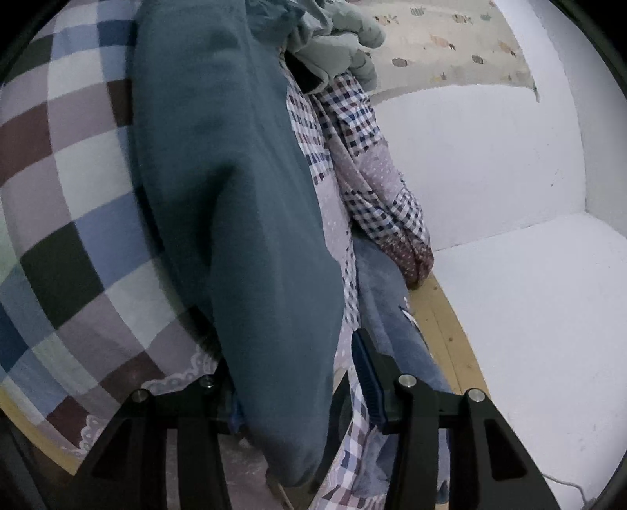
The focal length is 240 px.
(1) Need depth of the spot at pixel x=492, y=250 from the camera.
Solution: 1237 millimetres.
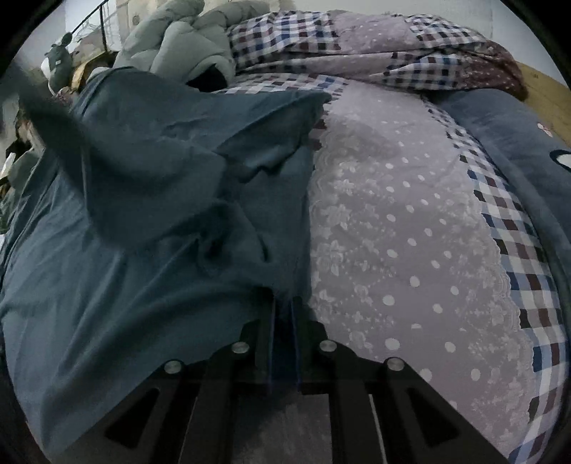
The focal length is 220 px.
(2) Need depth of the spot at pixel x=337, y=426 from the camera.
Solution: 44 millimetres.
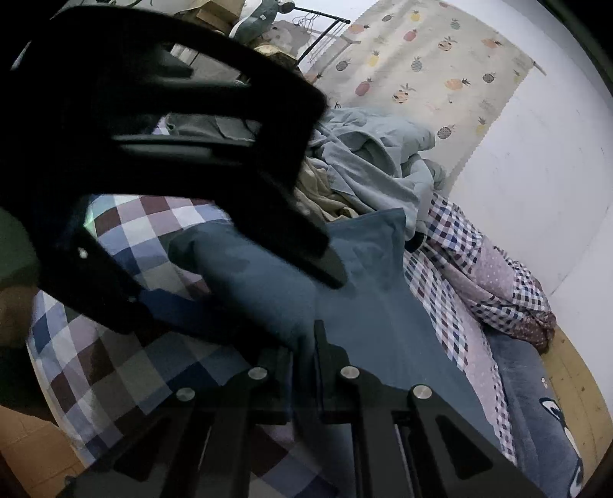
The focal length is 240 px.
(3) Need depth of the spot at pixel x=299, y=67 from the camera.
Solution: 1240 millimetres.
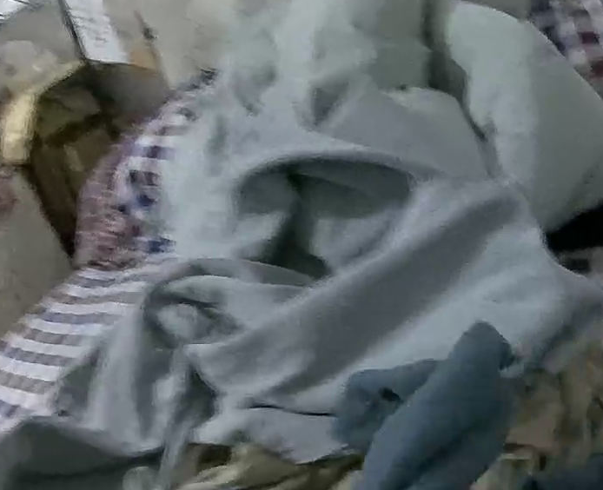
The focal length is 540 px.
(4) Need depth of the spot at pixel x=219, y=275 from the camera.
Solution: 389 millimetres.
